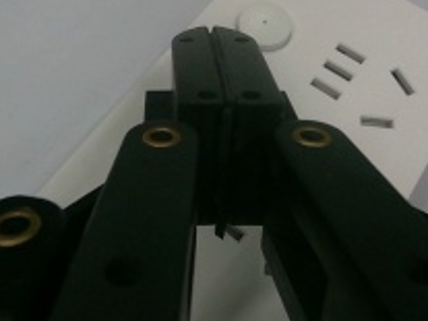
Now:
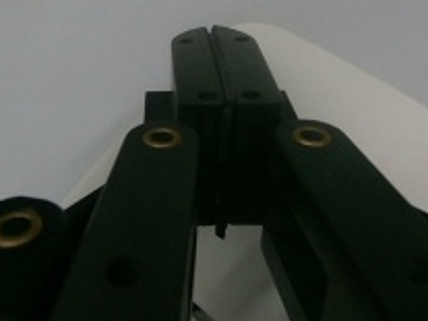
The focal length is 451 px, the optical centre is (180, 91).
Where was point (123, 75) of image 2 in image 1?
[153, 9]
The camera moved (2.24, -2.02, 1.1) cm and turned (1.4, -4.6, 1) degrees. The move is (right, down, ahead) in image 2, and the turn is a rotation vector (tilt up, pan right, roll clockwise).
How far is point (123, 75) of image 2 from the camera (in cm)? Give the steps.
Match in image 1: (153, 9)
Lens distortion: small
Corrected for the turn = (153, 9) rotated by (-1.4, 4.6, -1) degrees = (188, 21)
Parallax in x = 188 − 123 = 65 px
Pixels from centre = 188 − 180 = 8 px
Depth = (focal length × move right − pixels from centre × move ahead) / parallax = (451 × 2.24 − 8 × 1.1) / 65 = (1010.24 − 8.8) / 65 = 1001.44 / 65 = 15.4 cm
